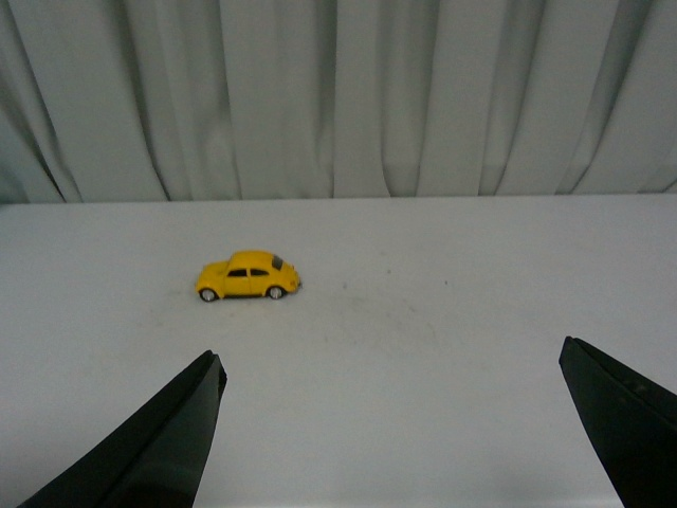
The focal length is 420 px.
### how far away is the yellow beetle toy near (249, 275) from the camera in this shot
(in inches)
18.5 in.

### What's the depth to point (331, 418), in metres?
0.384 m.

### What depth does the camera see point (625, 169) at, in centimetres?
65.6 cm.

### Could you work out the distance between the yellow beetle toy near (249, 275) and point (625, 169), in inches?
23.7 in.

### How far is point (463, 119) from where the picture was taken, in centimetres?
60.3 cm.

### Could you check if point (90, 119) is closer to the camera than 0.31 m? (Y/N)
N.

